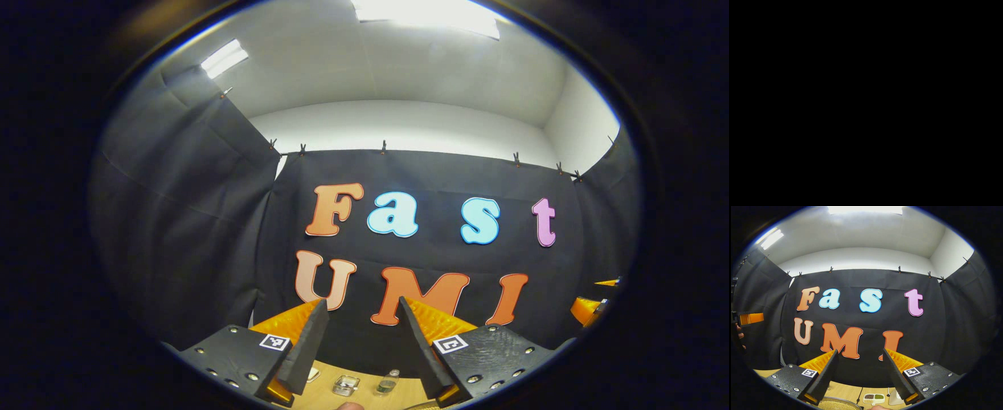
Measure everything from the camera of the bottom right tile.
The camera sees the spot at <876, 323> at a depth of 65.0 centimeters.
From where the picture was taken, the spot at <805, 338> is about 61.7 centimeters away.
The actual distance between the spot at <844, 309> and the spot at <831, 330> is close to 21.8 centimeters.
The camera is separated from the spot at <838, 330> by 63.1 centimeters.
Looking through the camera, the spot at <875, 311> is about 68.8 centimeters away.
